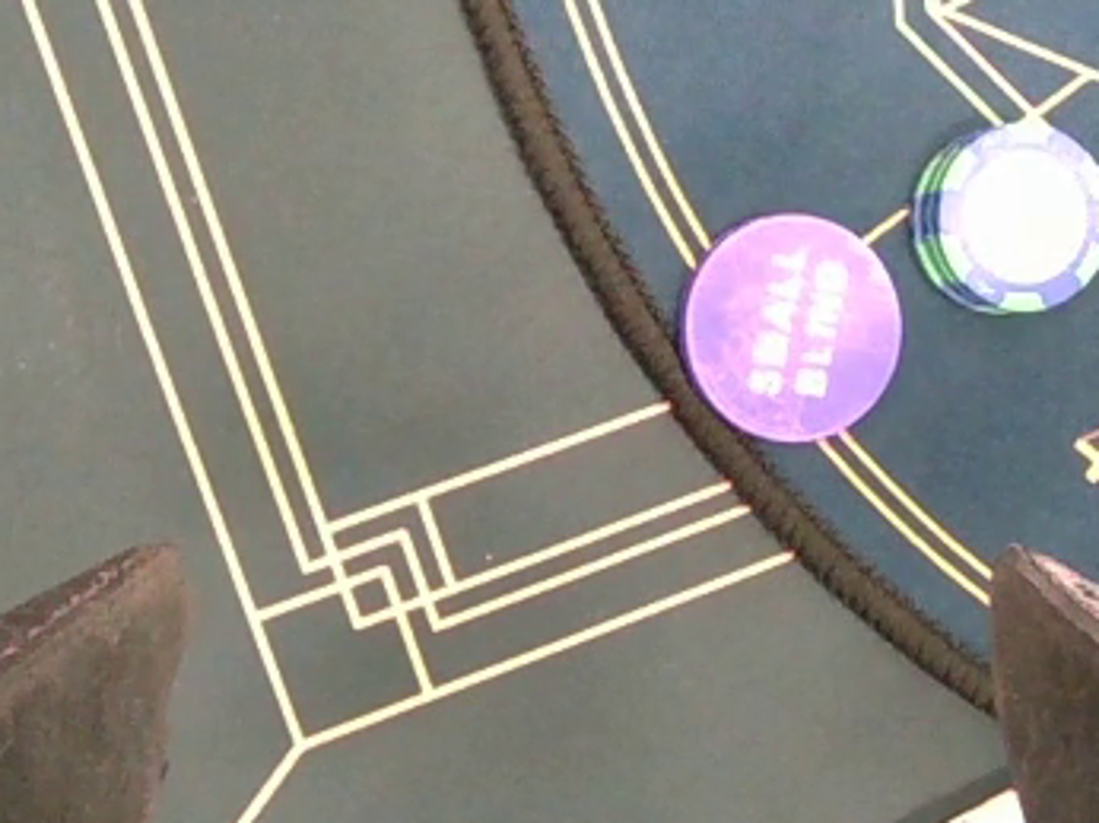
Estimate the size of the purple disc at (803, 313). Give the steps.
Actual size ≈ 4.7 cm
Endpoints: (721, 417), (860, 243)
Size in the image = √((860 − 721)² + (417 − 243)²) = 223 px
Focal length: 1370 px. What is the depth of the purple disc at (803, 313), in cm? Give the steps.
Distance = focal length × actual size ÷ size in the image = 1370 × 4.7 ÷ 223 = 28.9 cm
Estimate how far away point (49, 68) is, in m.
0.261
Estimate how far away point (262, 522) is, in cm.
27.2
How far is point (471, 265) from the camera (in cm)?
27.9
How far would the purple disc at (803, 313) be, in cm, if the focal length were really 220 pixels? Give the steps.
Distance = focal length × actual size ÷ size in the image = 220 × 4.7 ÷ 223 = 4.6 cm
